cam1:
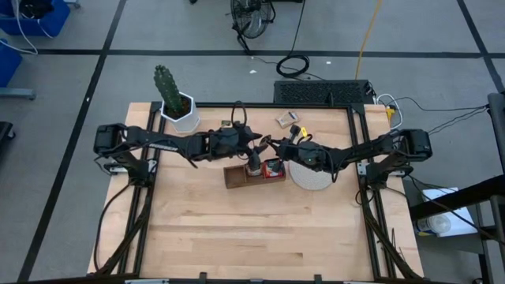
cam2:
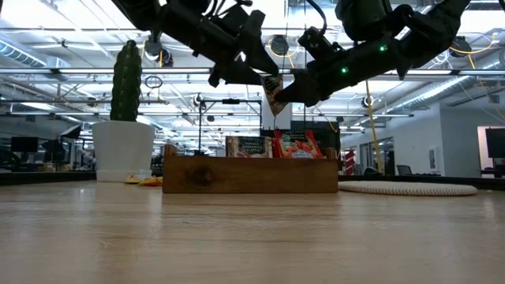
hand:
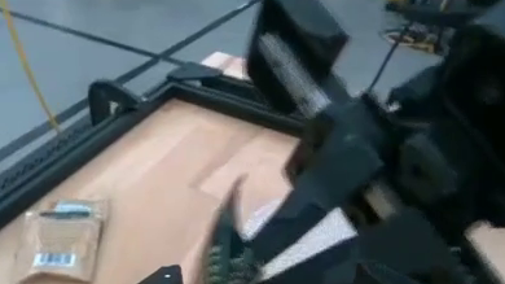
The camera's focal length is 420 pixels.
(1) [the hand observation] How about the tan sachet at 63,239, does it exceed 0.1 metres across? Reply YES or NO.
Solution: NO
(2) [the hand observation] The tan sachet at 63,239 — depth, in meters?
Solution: 0.365
